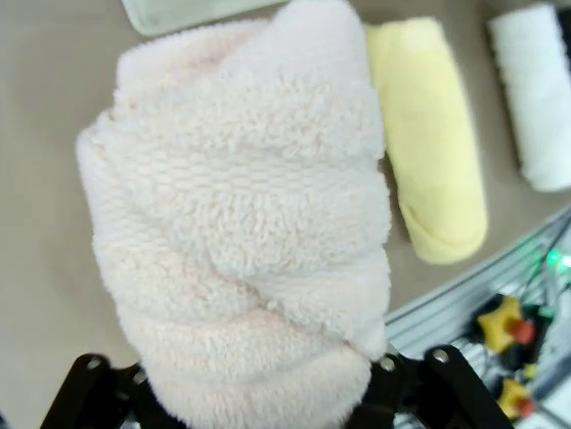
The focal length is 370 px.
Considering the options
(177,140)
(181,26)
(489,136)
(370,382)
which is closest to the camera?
(177,140)

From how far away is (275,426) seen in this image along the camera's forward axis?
88 mm

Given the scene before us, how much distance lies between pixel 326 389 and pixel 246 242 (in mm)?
46

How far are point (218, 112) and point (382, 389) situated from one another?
0.09 meters

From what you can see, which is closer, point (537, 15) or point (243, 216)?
point (243, 216)

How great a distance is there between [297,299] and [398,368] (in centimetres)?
4.6

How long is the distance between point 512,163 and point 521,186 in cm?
2.1

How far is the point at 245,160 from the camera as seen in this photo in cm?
7.7

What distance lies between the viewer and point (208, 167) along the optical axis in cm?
7.7

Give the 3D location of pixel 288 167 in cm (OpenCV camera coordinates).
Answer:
(0.1, -1.0, 7.9)

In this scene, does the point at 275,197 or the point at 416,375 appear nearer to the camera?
the point at 275,197

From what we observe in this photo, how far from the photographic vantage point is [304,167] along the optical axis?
0.263ft

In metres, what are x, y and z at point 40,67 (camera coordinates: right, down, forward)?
(-0.152, -0.093, 0.184)

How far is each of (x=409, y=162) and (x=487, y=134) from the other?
0.07 meters

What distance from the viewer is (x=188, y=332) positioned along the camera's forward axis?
0.08 metres

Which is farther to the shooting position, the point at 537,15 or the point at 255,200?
the point at 537,15

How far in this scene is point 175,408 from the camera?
0.09 metres

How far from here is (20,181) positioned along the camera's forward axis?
0.669 feet

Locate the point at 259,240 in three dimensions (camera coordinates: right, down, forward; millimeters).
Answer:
(-5, 5, 78)

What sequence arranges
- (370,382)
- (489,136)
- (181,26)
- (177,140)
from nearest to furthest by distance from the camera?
1. (177,140)
2. (370,382)
3. (181,26)
4. (489,136)

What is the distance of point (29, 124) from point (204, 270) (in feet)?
0.65

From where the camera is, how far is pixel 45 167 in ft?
0.67

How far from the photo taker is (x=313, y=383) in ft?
0.29
